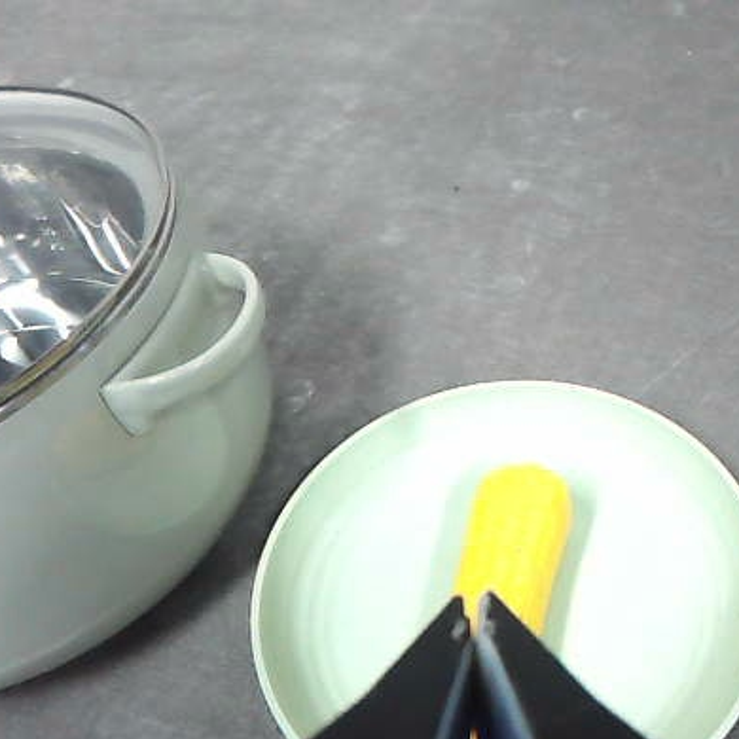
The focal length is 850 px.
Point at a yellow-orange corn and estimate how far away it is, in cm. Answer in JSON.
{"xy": [520, 535], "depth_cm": 32.6}
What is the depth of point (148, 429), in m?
0.301
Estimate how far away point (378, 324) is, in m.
0.471
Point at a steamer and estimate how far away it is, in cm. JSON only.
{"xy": [65, 512], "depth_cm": 29.0}
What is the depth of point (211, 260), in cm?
32.4
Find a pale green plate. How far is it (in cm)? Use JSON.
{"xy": [669, 567], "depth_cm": 34.9}
